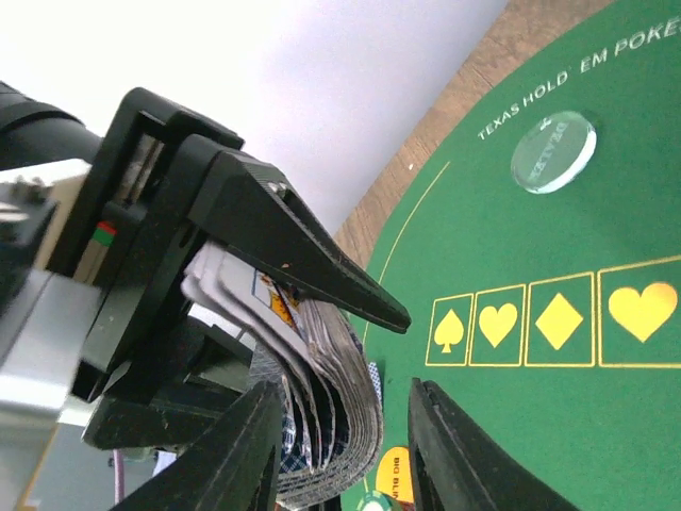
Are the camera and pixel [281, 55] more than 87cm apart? nope
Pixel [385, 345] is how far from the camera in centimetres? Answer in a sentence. It's 38.9cm away.
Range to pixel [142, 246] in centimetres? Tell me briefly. About 10.8cm.
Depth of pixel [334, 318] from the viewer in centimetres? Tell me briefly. Somewhere near 11.8cm.
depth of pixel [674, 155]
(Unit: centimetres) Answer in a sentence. It's roughly 22.8cm from the lens.
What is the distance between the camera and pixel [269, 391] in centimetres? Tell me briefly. Maybe 9.0cm.
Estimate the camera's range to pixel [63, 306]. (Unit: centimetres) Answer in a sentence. That's 6.8cm.
